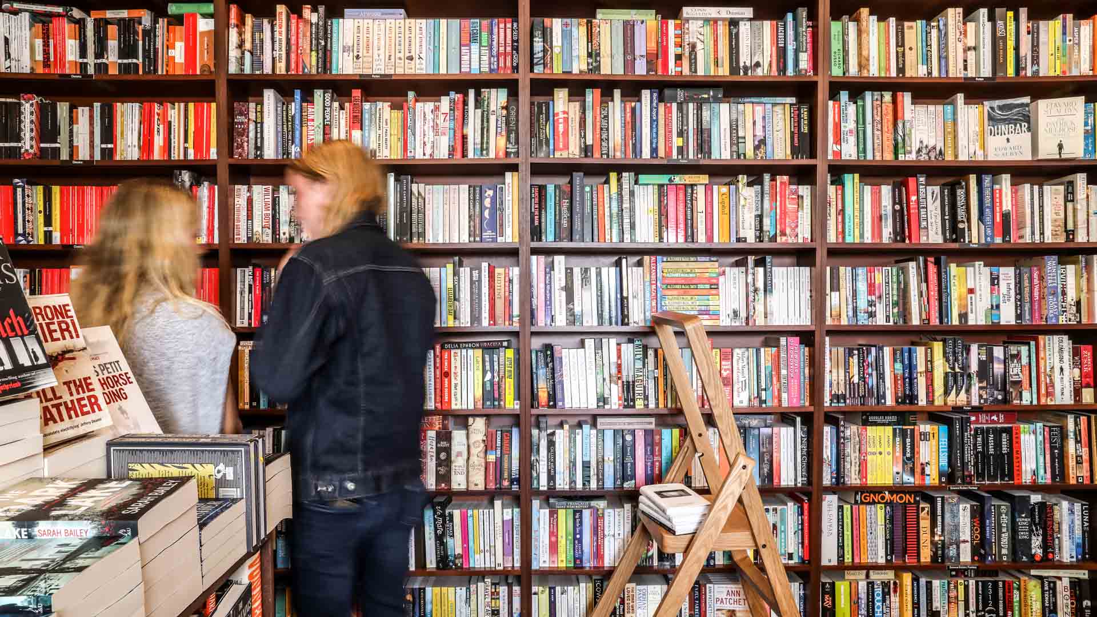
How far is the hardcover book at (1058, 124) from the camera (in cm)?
220.1
